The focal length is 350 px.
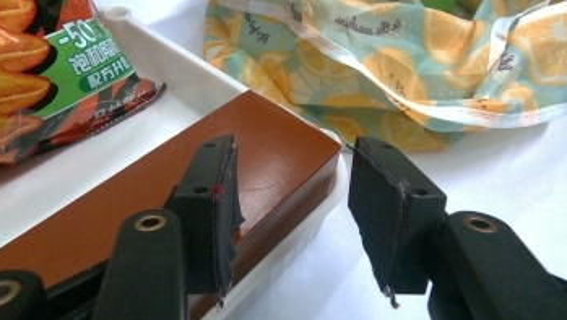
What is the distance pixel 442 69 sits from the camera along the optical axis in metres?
0.17

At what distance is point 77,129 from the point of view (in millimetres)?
184

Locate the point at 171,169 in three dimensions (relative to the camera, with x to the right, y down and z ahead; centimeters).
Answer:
(-3.8, 0.3, 11.7)

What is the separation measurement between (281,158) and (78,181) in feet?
0.39

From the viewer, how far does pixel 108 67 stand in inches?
6.88

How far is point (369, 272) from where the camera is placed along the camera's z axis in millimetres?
161

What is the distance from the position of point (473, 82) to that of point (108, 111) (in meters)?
0.19

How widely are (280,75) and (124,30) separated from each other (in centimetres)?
10.9

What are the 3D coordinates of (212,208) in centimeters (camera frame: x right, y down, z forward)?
(-1.5, 1.0, 7.1)

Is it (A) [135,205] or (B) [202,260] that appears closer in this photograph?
(B) [202,260]

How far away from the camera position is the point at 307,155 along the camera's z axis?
0.13m

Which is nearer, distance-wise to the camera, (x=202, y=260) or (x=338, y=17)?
(x=202, y=260)

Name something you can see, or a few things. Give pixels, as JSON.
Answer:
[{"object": "brown box", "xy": [121, 218]}]

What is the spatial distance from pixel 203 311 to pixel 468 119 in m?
0.14

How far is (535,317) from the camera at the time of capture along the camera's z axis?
0.05 metres

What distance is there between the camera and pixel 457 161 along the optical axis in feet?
0.70

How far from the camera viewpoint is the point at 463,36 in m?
0.18

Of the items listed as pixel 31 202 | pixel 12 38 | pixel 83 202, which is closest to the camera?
pixel 83 202
